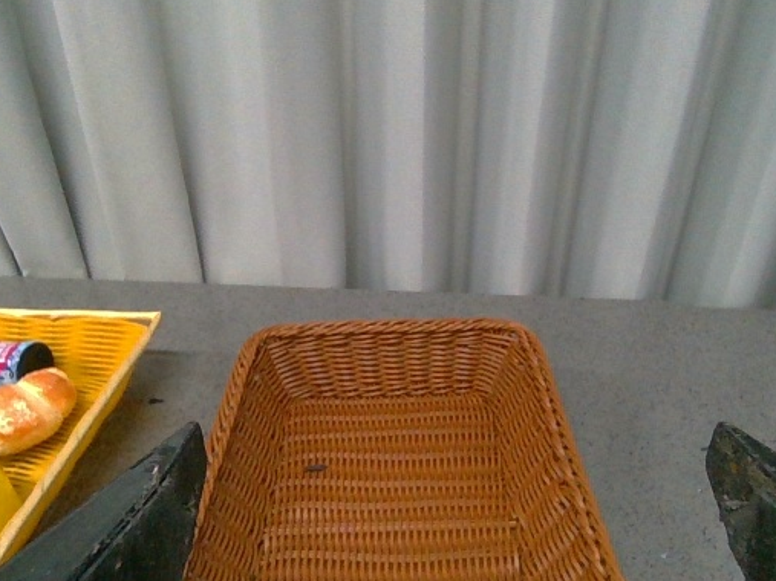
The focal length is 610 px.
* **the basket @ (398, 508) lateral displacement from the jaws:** Left: 0.6 cm
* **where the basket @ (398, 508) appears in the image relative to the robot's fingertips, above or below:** Below
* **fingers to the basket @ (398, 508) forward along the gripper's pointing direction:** 21.4 cm
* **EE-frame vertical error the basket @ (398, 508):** Down: 26.3 cm
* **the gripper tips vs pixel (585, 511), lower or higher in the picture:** Higher
